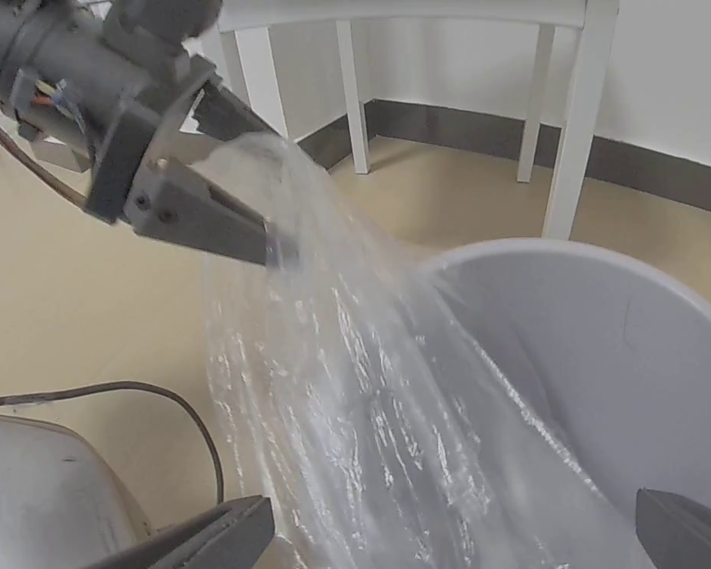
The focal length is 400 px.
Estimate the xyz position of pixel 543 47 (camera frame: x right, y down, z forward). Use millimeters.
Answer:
(286, -393, 542)

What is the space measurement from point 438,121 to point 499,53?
204mm

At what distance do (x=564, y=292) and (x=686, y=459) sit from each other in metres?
0.13

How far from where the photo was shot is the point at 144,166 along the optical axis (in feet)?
0.47

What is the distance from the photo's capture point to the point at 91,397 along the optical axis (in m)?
0.50

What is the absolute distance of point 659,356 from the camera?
0.652 feet

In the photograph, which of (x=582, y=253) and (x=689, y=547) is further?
(x=582, y=253)

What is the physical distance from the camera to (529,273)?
0.762 ft

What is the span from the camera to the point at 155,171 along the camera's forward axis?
145mm

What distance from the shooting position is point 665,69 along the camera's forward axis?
1.658 ft

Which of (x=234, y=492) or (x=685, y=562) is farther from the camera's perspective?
(x=234, y=492)

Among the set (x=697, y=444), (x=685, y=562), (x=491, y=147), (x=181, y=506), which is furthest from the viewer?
(x=491, y=147)

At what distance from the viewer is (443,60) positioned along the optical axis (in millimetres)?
748

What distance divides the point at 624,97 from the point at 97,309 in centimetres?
99.5

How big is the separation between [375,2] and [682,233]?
0.64 meters

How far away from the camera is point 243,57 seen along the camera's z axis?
0.67 m

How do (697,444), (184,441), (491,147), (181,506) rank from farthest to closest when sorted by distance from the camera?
(491,147), (184,441), (181,506), (697,444)

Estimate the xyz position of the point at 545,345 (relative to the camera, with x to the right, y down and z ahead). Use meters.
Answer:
(0.136, 0.044, 0.264)

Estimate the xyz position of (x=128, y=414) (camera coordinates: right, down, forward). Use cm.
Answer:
(-29.2, 15.7, 47.1)

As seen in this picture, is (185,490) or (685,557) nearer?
(685,557)

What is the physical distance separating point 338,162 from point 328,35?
0.27 metres

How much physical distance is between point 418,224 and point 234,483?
47.1 cm

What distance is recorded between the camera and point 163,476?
0.40m
